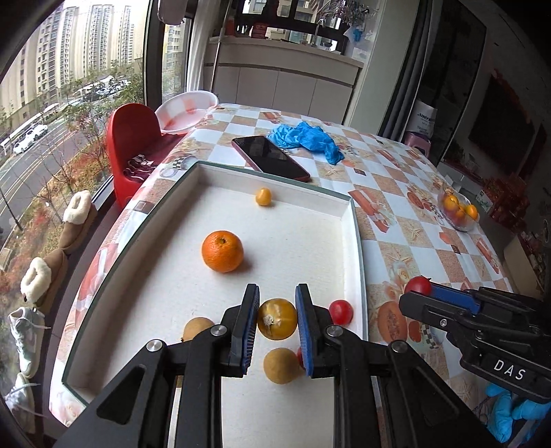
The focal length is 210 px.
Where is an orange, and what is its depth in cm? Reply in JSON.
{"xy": [222, 247], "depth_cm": 17.3}
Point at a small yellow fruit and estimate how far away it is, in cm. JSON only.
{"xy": [196, 325], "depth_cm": 13.0}
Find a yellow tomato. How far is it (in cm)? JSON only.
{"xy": [276, 321], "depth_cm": 10.5}
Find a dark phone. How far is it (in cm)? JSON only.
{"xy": [259, 151], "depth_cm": 35.4}
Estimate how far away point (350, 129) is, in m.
0.604
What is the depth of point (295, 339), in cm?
16.1
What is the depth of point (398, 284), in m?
0.221
